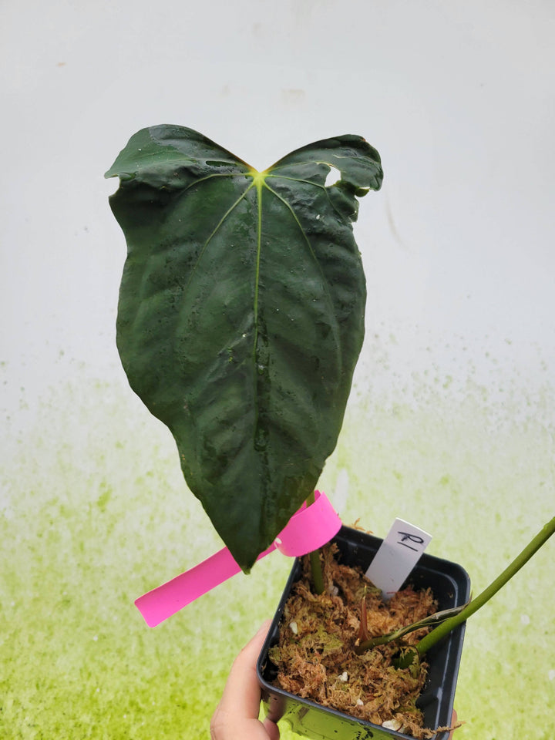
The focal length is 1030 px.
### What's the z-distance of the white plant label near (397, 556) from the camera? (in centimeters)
About 58.5 cm.

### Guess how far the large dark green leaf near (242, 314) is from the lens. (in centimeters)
47.0 cm.

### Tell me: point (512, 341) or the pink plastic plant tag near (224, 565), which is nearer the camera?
That's the pink plastic plant tag near (224, 565).

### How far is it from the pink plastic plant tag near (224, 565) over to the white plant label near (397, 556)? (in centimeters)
Roughly 10.0 cm.

